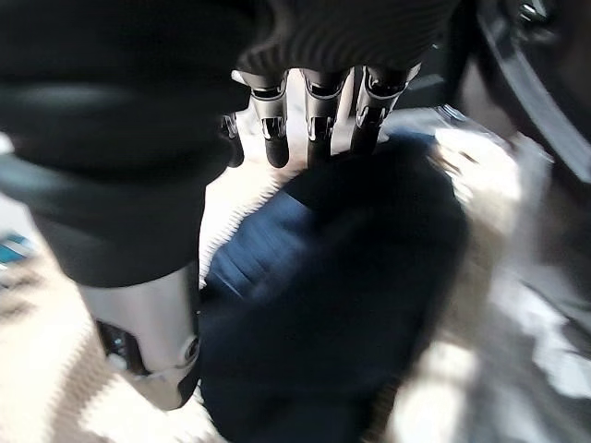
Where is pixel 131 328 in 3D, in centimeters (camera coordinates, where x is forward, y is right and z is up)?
(7.3, -3.7, -2.3)

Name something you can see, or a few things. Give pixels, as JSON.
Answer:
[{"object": "dark blue cloth", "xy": [323, 305]}]

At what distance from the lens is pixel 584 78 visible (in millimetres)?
178

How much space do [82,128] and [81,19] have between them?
0.046 ft

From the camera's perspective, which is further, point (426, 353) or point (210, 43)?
point (426, 353)

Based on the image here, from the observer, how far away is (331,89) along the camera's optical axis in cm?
12.6

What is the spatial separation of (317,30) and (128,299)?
0.07 meters

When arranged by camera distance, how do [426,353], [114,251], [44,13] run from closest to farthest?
[44,13] → [114,251] → [426,353]

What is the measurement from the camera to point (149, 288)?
0.07 m

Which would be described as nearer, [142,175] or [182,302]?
[142,175]

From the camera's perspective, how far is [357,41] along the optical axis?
68 mm

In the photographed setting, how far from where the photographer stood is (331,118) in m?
0.14

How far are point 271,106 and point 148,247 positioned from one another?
0.10 metres

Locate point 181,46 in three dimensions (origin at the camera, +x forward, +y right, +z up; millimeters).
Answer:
(45, -15, 29)

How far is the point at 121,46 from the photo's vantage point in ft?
0.13

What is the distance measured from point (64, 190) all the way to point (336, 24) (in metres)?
0.06

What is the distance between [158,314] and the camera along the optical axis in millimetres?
74

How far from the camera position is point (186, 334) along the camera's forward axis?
8.4 cm
